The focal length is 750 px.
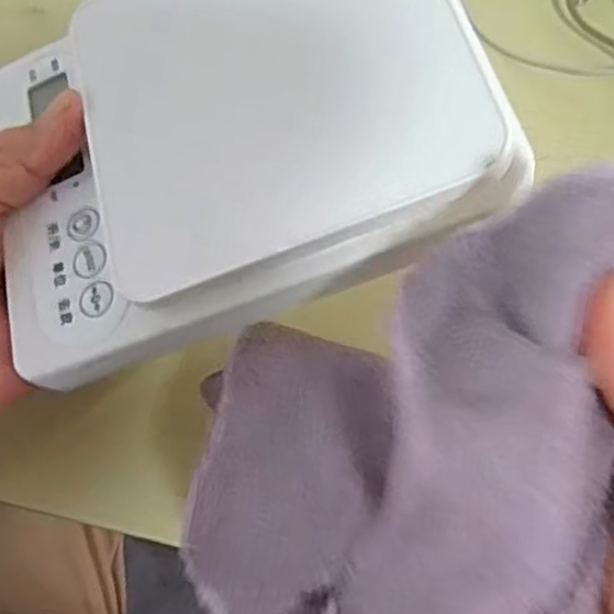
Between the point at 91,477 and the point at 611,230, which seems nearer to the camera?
the point at 611,230

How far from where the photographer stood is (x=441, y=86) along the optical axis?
218 mm

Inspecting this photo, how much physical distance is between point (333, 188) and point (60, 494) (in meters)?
0.168

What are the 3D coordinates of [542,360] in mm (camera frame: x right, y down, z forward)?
(53, 12, 173)

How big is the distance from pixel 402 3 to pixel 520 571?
16.4cm

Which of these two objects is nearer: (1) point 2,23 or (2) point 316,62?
(2) point 316,62

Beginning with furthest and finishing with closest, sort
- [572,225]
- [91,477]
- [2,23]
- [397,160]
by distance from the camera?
[2,23], [91,477], [397,160], [572,225]

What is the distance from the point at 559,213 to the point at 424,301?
37 millimetres

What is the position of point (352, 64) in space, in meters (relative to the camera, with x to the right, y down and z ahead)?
(0.014, -0.075, 0.231)

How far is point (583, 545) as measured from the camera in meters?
0.189

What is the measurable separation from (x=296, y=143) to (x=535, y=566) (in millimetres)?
133

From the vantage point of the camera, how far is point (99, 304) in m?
0.242

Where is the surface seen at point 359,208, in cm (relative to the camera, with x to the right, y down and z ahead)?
(1.5, -2.8, 21.3)

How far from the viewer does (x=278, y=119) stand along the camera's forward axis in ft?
0.763

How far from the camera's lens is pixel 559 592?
18.6 cm

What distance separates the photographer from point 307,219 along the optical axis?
0.217 m

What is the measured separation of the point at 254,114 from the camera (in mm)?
234

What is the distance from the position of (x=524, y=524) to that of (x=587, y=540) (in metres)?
0.023

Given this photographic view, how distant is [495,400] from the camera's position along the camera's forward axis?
168 mm

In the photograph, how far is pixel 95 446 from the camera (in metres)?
0.300

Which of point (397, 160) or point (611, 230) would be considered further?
point (397, 160)

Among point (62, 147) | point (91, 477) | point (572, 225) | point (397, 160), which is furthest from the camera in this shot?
point (91, 477)

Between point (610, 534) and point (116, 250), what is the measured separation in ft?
0.516
